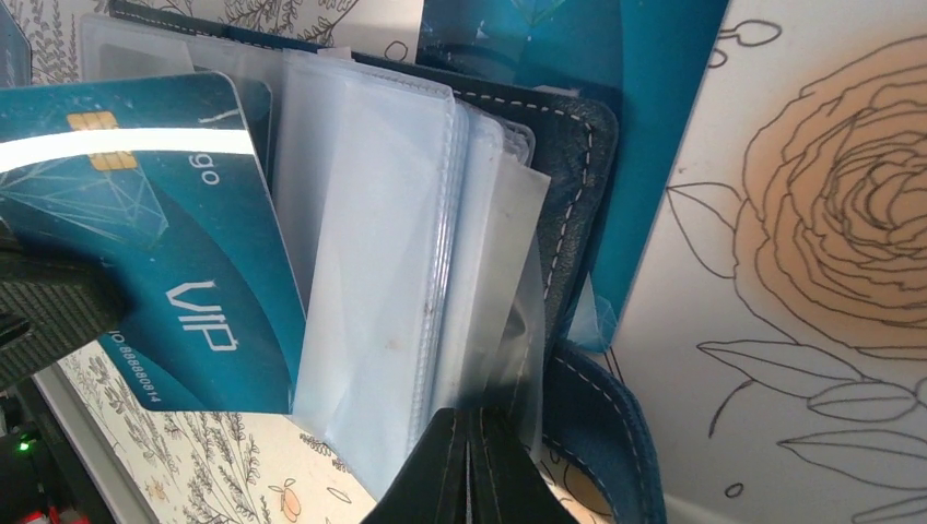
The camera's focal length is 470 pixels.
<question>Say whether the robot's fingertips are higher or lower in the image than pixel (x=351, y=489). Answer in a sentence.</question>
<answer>In the image, the robot's fingertips appear higher than pixel (x=351, y=489).</answer>
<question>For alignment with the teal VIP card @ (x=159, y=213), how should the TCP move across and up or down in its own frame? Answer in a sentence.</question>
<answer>The sideways and vertical offset from the gripper's axis to the teal VIP card @ (x=159, y=213) is 6.4 centimetres left and 4.1 centimetres up.</answer>
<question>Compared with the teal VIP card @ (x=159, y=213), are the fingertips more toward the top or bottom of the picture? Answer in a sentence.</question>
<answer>The fingertips are closer to the bottom edge than the teal VIP card @ (x=159, y=213).</answer>
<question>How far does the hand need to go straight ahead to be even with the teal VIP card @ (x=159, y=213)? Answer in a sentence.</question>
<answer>The teal VIP card @ (x=159, y=213) lies ahead of the gripper tips, along the gripper axis, by 1.5 centimetres.</answer>
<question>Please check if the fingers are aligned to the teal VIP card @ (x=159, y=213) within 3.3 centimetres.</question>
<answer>No</answer>
